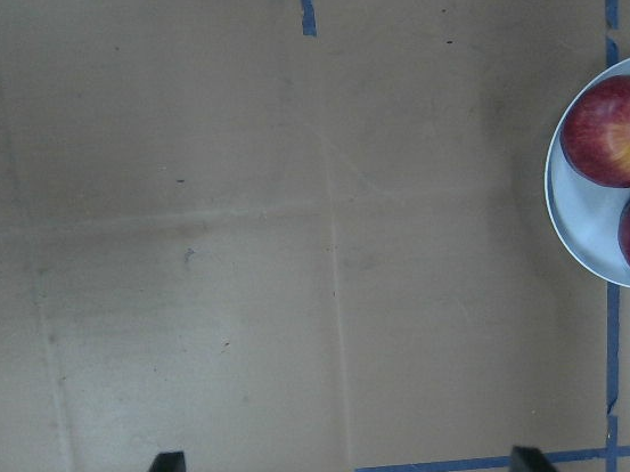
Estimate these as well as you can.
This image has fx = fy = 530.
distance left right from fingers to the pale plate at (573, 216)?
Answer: right: 20.6 centimetres
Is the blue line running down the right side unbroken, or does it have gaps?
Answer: It has gaps, so it is broken into separate pieces.
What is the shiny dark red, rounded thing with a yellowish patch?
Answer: A red apple
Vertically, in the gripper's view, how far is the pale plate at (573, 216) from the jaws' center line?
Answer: up: 7.2 centimetres
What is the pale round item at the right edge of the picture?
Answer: A white plate or shallow bowl
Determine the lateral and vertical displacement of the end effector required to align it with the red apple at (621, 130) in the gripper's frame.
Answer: right: 20.1 centimetres, up: 13.0 centimetres
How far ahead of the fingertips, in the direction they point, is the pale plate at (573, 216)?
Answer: 28.1 centimetres
